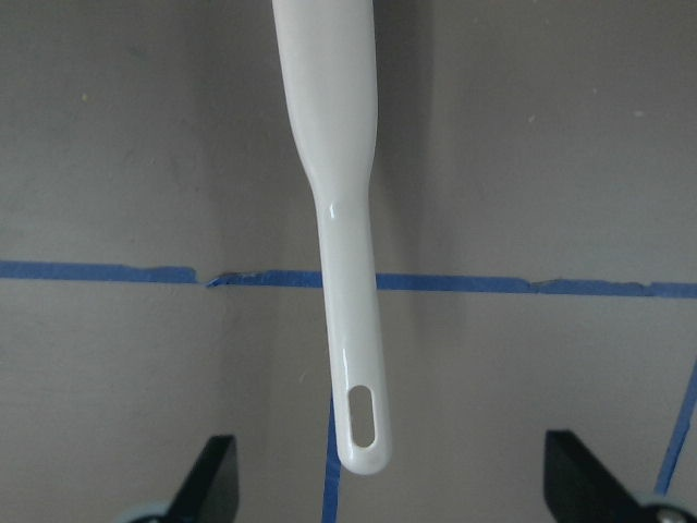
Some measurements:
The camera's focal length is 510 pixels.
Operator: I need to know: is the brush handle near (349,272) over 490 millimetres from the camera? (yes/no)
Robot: no
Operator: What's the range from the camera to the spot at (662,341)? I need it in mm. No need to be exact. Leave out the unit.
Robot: 322
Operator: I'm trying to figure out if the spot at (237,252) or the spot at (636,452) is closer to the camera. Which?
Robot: spot at (237,252)
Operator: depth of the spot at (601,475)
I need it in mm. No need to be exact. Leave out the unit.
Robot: 119
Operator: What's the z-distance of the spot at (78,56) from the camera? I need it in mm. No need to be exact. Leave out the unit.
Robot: 241
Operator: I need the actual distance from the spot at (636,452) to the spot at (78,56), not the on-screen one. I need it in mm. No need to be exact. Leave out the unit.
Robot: 415
